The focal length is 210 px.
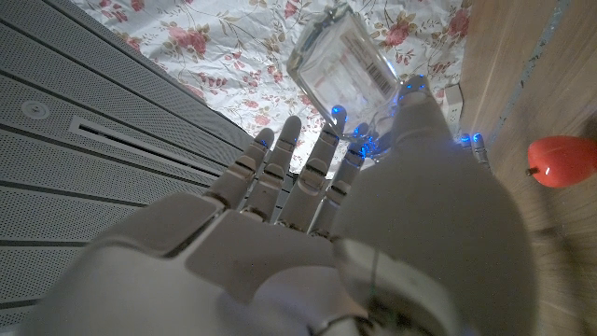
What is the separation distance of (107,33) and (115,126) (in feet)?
1.665

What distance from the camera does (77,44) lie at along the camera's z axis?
3.516ft

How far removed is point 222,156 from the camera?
173.8 centimetres

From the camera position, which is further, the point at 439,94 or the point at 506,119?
the point at 439,94

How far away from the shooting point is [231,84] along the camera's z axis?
2.257ft

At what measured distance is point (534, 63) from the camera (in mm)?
327

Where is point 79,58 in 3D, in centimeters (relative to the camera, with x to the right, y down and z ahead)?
(-115.0, -55.8, 106.9)

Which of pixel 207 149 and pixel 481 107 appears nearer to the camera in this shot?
pixel 481 107

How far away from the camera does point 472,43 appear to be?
22.01 inches

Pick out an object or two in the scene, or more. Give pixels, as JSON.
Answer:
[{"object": "clear salt shaker", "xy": [340, 62]}]

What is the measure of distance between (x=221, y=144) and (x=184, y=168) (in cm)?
39.2

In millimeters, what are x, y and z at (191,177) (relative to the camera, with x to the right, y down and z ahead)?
(-790, 16, 1478)

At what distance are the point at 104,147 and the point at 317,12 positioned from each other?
125.1cm

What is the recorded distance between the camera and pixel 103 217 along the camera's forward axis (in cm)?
104.7

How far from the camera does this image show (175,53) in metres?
0.616

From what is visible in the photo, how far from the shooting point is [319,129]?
906mm

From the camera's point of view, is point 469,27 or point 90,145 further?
point 90,145

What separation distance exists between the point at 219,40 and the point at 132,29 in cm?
22.5
